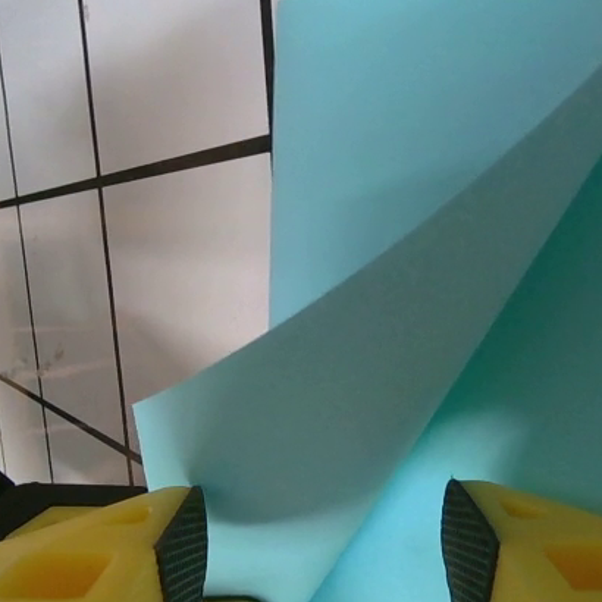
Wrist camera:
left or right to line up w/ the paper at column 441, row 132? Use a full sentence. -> Horizontally, the paper at column 441, row 132 is offset from the gripper to the right.
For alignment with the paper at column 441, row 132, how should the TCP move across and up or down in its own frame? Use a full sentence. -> Aligning the claw with the paper at column 441, row 132 in the gripper's own frame takes 2.0 cm right and 5.4 cm up.
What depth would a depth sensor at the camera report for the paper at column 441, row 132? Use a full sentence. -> The z-distance from the camera to the paper at column 441, row 132 is 9.8 cm.
